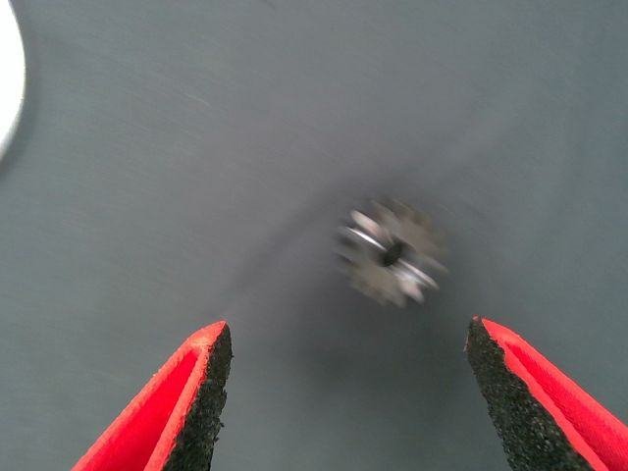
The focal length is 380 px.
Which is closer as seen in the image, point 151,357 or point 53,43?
point 53,43

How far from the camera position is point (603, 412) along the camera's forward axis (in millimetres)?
66

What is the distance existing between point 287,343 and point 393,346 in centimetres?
5.3

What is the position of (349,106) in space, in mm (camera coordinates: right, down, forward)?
(15, -60, 165)

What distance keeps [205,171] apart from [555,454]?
0.15 metres

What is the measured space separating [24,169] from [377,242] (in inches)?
6.26

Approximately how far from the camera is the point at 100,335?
0.18 meters

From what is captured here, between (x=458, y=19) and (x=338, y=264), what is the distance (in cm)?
11.9

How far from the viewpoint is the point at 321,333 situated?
7.33 inches

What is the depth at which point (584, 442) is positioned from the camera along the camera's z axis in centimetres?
6.2

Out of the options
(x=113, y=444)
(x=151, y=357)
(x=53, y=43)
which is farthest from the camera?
(x=151, y=357)

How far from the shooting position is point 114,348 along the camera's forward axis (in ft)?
0.59

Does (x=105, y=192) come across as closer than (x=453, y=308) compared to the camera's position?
Yes

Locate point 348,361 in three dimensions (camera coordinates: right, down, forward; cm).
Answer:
(1.7, 6.0, 19.0)

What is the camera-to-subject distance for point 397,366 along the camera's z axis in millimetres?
193

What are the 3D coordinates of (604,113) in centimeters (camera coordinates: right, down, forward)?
(13.4, -6.0, 17.3)

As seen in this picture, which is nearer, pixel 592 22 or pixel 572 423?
pixel 572 423

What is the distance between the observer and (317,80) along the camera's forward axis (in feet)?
0.53

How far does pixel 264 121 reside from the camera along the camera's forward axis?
0.537ft

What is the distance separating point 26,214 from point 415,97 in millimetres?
180

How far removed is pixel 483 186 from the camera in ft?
0.58

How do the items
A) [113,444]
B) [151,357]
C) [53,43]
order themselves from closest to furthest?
[113,444] → [53,43] → [151,357]

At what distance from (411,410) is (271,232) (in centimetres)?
11.9
